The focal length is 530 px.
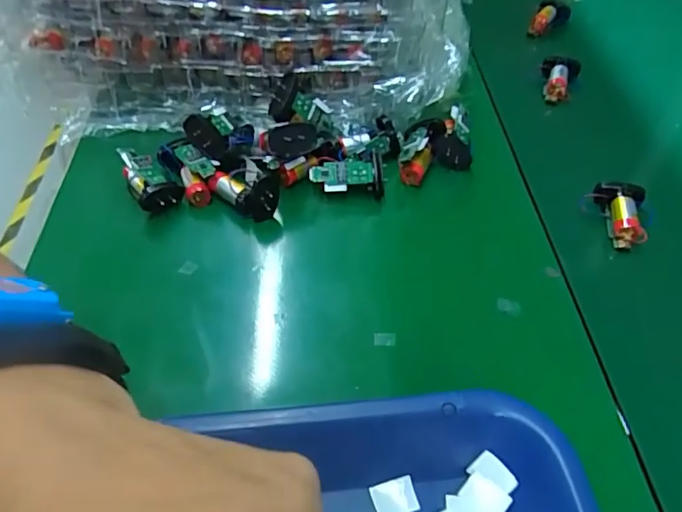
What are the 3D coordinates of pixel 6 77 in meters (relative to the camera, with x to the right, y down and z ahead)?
(-0.248, -0.132, 0.393)

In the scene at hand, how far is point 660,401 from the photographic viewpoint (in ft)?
1.981

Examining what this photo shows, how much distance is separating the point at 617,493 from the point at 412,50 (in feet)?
1.684

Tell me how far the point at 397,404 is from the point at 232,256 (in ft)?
0.512

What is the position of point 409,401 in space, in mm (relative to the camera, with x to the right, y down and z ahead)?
(32, 68, 248)

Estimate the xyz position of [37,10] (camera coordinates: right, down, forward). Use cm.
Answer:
(-20.7, -16.7, 36.2)

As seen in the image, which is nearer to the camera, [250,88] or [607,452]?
[250,88]

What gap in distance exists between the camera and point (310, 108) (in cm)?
38.5

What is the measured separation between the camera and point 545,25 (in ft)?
1.797

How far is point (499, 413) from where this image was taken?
0.804 ft

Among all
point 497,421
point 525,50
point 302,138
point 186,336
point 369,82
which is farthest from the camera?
point 525,50

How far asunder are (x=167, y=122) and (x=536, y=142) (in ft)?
1.391

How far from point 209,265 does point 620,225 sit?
0.274 m

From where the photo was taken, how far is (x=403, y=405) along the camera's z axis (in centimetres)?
24.7

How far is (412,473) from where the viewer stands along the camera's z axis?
256mm

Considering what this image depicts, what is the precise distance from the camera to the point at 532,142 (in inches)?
24.73

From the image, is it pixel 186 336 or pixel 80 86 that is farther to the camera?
pixel 80 86

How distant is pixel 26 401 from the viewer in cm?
16.4

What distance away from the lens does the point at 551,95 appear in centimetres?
47.0

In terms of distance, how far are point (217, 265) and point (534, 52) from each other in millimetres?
417

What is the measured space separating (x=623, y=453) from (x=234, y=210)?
0.505 meters

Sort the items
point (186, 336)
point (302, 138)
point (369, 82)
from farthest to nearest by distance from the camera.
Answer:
point (369, 82) → point (302, 138) → point (186, 336)

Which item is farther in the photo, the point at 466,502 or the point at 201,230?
the point at 201,230
